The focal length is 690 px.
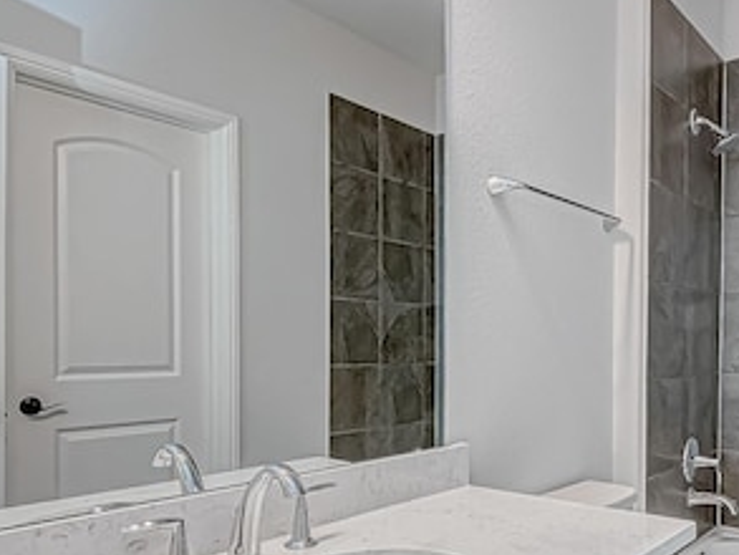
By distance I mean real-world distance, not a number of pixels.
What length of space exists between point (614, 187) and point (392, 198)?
1.04 m

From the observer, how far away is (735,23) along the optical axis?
106 inches

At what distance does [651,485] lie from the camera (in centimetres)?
207

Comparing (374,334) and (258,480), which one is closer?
(258,480)

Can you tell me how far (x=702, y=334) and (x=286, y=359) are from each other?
6.15ft

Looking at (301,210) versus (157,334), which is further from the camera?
(301,210)

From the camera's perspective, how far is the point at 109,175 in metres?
1.03

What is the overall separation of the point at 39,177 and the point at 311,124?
19.2 inches

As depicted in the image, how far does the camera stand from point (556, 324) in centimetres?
183

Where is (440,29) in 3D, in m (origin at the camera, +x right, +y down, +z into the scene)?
(0.17, -0.53, 1.53)

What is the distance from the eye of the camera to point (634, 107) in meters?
2.13

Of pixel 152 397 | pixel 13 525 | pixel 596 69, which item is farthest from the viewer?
pixel 596 69

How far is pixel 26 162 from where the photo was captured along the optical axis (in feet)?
3.15

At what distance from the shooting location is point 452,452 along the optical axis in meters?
1.44

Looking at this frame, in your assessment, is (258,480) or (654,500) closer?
(258,480)

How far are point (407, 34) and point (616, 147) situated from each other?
3.24 feet

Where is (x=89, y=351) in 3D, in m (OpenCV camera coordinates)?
(-0.35, 0.10, 0.99)

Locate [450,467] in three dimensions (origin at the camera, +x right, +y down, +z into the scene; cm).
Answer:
(18, 41, 143)

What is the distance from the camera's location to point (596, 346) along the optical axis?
2013mm

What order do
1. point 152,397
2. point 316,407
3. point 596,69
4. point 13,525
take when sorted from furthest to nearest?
point 596,69
point 316,407
point 152,397
point 13,525

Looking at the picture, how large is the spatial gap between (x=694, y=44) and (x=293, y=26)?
1.81m

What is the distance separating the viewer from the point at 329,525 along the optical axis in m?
1.17

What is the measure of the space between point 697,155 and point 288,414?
1983 millimetres
